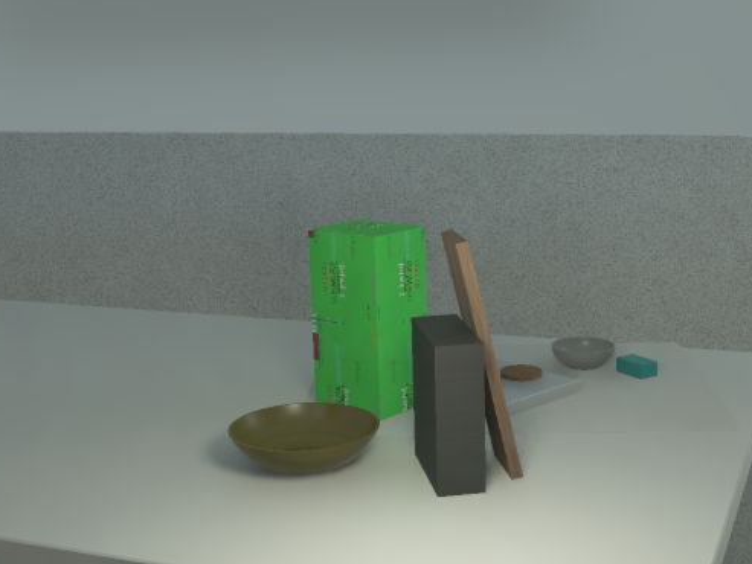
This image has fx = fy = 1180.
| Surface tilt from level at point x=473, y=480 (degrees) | 90 |
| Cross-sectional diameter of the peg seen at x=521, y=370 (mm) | 51 |
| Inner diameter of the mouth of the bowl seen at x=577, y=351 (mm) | 77 |
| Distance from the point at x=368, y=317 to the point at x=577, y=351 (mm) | 367 |
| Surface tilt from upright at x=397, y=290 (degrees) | 0 |
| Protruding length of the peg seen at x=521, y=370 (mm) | 6 |
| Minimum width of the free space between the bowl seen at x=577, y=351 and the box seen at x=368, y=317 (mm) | 205 |
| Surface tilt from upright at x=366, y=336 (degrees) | 0 |
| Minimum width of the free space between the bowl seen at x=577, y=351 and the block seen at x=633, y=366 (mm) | 10 |
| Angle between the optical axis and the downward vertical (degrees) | 78 |
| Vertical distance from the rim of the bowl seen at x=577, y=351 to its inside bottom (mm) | 23 |
